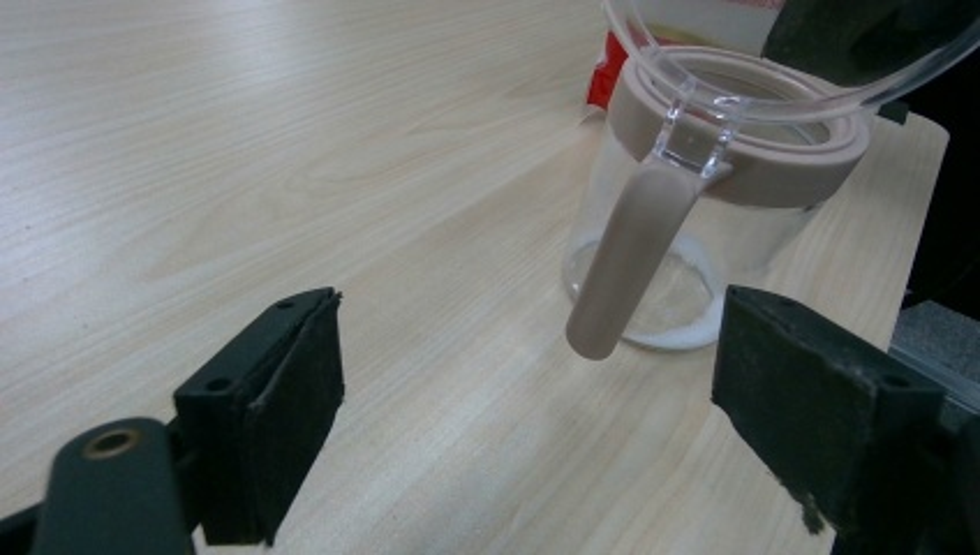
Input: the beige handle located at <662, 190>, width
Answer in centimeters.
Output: 1.7 centimeters
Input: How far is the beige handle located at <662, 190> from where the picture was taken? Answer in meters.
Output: 0.132 meters
